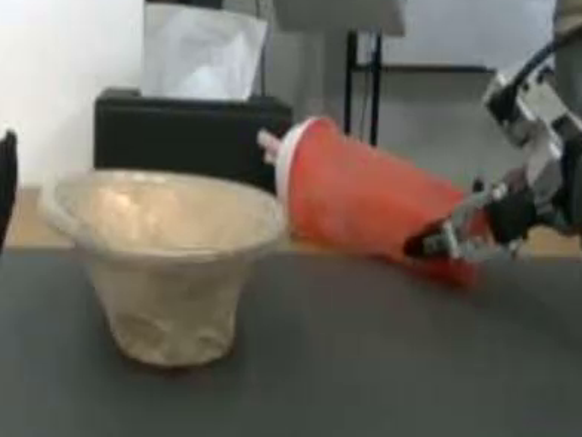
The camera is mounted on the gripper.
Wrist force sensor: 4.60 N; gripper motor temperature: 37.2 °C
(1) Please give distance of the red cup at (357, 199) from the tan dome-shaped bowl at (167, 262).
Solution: 28.9cm
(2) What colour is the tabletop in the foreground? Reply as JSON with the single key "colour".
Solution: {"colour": "dark grey"}
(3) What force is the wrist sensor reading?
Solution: The wrist force sensor reads 4.60 N.
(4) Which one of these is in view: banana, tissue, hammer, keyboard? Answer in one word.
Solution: Tissue
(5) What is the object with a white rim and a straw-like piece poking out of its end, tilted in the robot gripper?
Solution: It is a red cup with a white lid.
